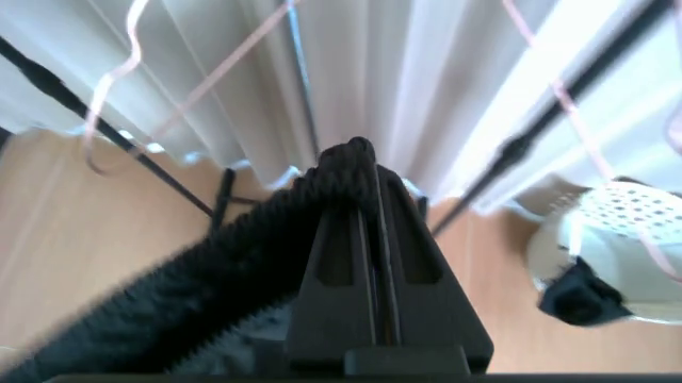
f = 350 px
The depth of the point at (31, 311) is 1.223 metres.
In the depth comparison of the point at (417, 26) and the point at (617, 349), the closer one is the point at (417, 26).
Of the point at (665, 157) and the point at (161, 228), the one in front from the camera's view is the point at (665, 157).
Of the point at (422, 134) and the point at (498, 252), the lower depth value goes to the point at (422, 134).
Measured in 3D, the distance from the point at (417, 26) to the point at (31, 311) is 1.567 metres.
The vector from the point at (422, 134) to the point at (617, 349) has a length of 0.962 metres.
